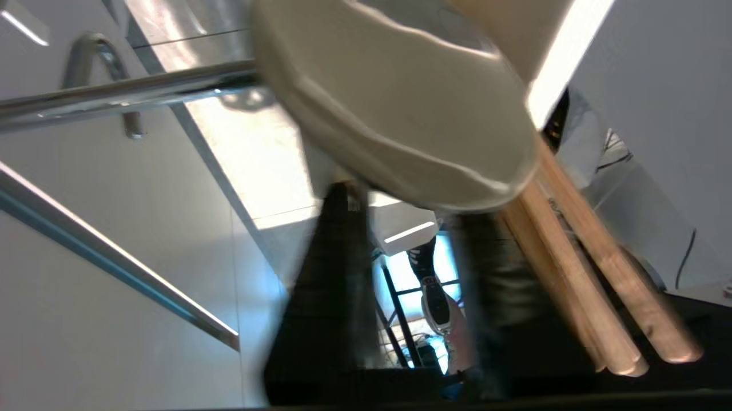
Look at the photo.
**Question:** Tell me the distance from the viewpoint to the spot at (29,332). (Unit: mm) Digits only.
**Answer:** 267

**Question:** How far is the spot at (29,332) away from the spot at (710,333) in mm? Digits only.
**Answer:** 560

**Question:** Tell me by how much the spot at (279,190) is farther from the camera than the spot at (117,31). (Unit: mm) Digits only.
**Answer:** 502

**Question:** Tell me how far into the scene the spot at (62,347) sits, measured from the camera. (Unit: mm) Digits only.
**Answer:** 291

**Question:** What distance separates the spot at (699,326) from the spot at (284,158) in mm? Digits only.
**Answer:** 811

**Question:** The spot at (699,326) vs the spot at (284,158): is the first one nearer the camera? Yes or no?
**Answer:** yes

**Question:** How far is the spot at (710,333) from where the picture was taken in mm? Digits only.
**Answer:** 337

**Question:** Estimate the true distance between the spot at (62,347) and the spot at (117,31). (Unit: mm) Digits only.
**Answer:** 436

